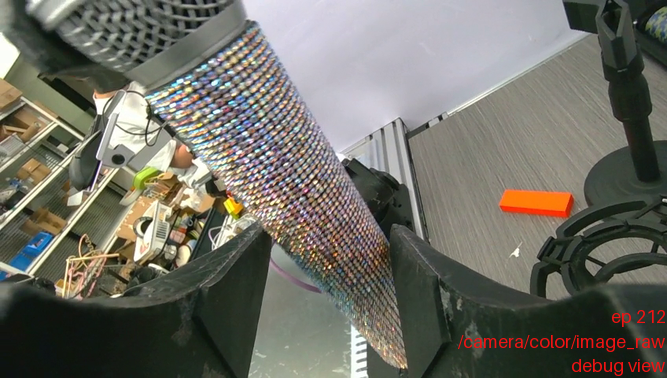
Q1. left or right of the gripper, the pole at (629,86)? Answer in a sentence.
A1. Pretty sure it's right.

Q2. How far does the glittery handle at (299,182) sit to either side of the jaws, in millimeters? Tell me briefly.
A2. 8 millimeters left, roughly.

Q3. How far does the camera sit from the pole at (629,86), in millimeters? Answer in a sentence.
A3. I'd estimate 262 millimeters.

